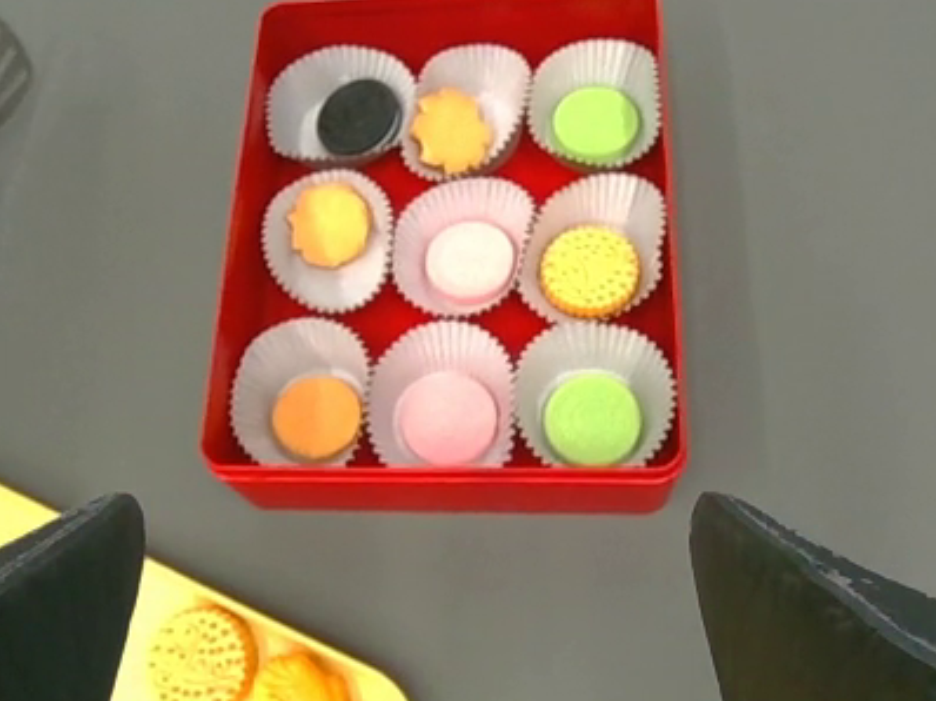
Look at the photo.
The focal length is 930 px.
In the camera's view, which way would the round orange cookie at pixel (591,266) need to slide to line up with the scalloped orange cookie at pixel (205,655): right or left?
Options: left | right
left
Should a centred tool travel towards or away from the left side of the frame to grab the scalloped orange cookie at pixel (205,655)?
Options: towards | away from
towards
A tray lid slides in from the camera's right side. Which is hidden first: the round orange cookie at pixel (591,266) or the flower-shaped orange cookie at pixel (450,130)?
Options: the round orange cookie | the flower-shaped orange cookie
the round orange cookie
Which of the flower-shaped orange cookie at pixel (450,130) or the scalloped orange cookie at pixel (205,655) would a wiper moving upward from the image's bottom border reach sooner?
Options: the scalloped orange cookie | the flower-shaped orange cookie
the scalloped orange cookie
